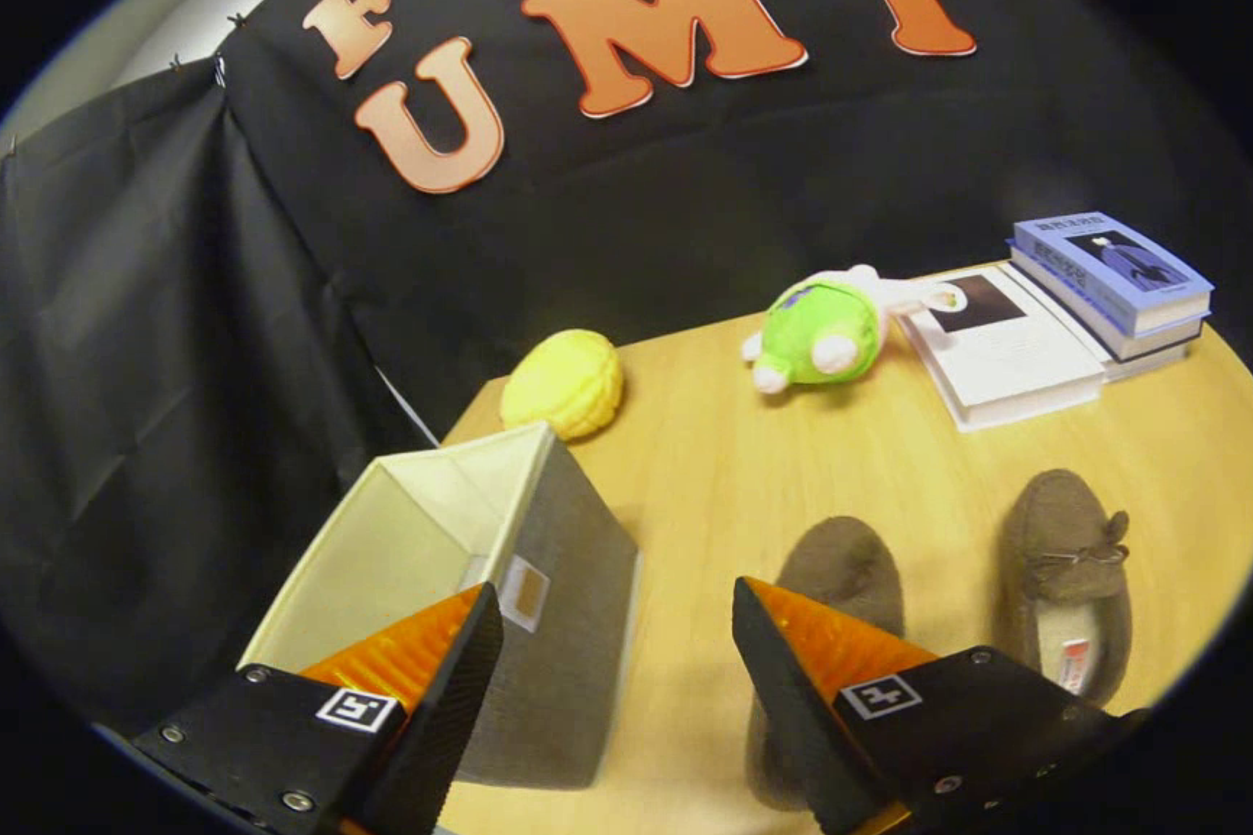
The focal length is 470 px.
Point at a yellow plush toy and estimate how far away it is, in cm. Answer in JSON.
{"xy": [562, 390], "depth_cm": 52.0}
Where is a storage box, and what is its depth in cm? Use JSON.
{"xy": [472, 513], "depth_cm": 36.4}
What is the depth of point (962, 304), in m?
0.320
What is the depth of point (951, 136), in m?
0.444
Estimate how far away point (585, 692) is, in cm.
22.6
